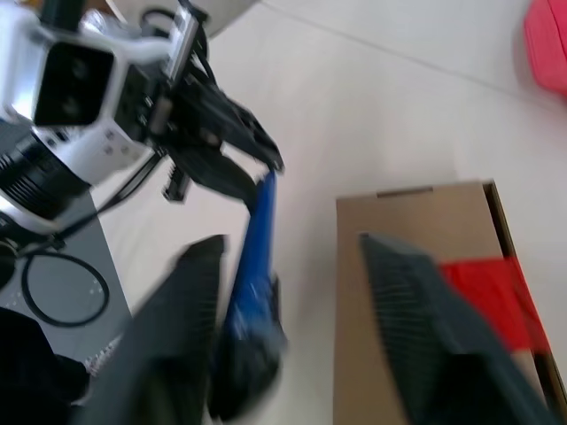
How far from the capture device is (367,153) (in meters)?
0.328

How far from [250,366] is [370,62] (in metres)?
0.398

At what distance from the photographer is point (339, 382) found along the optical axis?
17.3cm

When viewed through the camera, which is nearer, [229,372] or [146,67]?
[229,372]

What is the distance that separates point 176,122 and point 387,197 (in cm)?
13.8

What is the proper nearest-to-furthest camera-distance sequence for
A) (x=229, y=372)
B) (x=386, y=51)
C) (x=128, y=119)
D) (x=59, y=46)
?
(x=229, y=372) → (x=59, y=46) → (x=128, y=119) → (x=386, y=51)

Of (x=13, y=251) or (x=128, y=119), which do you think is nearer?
(x=128, y=119)

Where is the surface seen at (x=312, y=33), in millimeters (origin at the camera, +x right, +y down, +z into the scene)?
(47, -249, 485)

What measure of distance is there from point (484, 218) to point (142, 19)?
24.6cm

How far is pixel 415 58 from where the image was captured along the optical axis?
14.94 inches

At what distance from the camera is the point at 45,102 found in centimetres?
15.2

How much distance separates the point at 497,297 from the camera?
6.70 inches

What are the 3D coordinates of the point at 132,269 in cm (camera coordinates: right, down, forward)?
(-14.7, 5.9, 35.3)

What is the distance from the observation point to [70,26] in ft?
0.515

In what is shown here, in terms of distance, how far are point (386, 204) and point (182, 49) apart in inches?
5.88

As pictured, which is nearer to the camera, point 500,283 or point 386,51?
point 500,283

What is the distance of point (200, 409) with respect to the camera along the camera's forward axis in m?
0.066

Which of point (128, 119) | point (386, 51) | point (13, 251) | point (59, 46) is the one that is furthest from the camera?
point (386, 51)

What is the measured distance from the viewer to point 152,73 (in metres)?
0.185

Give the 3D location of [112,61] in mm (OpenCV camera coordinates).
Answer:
(-81, -73, 169)

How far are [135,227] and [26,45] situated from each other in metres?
0.261

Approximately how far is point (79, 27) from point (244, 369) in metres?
0.169

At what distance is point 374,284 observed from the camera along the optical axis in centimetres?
9.0
